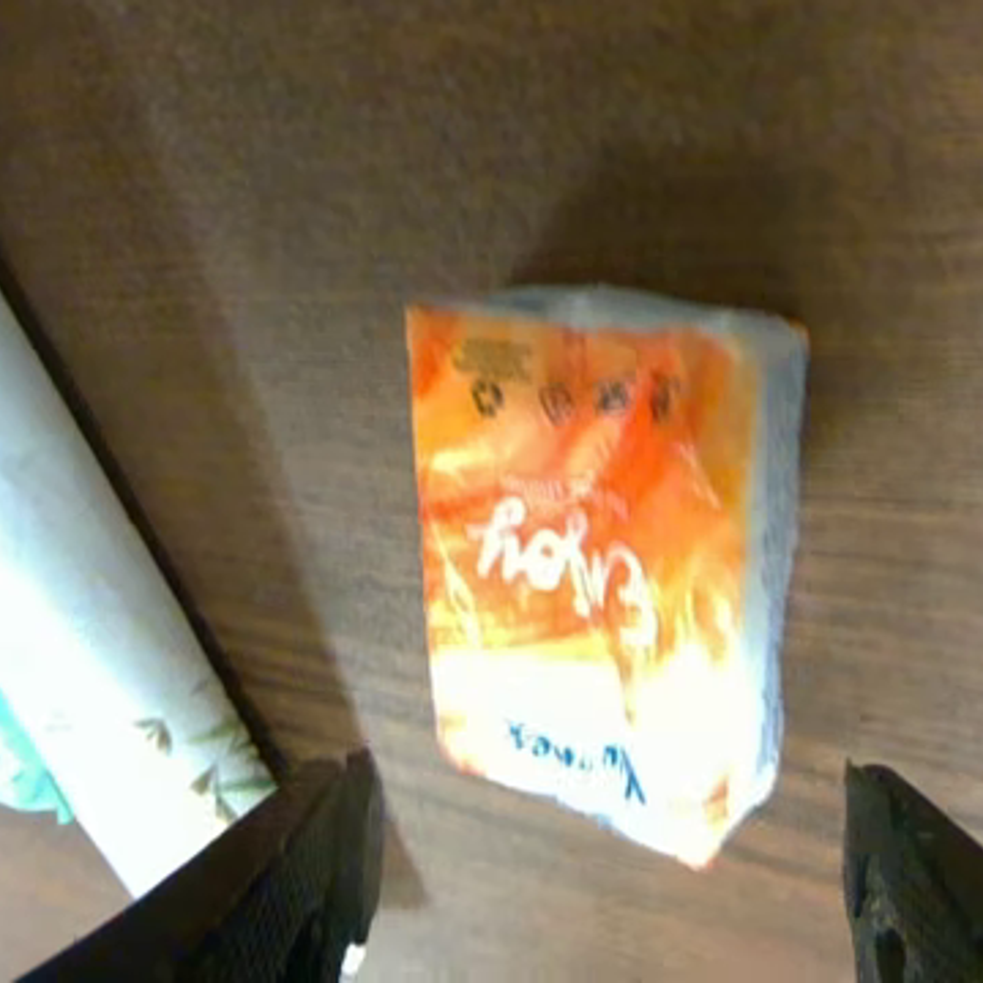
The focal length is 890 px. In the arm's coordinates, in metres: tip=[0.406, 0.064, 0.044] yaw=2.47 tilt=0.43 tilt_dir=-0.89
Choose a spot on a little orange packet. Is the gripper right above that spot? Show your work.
Little orange packet: at (599, 558)
Where the gripper would land: (655, 714)
Gap right in the picture ≈ -0.009 m
Gap up in the picture ≈ 0.019 m
Picture right, in the arm's axes = (cos(yaw), sin(yaw)) = (cos(2.47), sin(2.47)) = (-0.783, 0.622)
Picture up, in the arm's axes = (-sin(yaw), cos(yaw)) = (-0.622, -0.783)
Move = gap right × picture right + gap up × picture up = -0.009 × (-0.783, 0.622) + 0.019 × (-0.622, -0.783) = (-0.005, -0.020) m
Goal = tip + move = (0.406, 0.064) + (-0.005, -0.020) = (0.401, 0.044) m
Distance to move = √((-0.005)² + (-0.020)²) = 0.021 m
Lined up (within 0.02 m)? 0.021 ≥ 0.02, so no
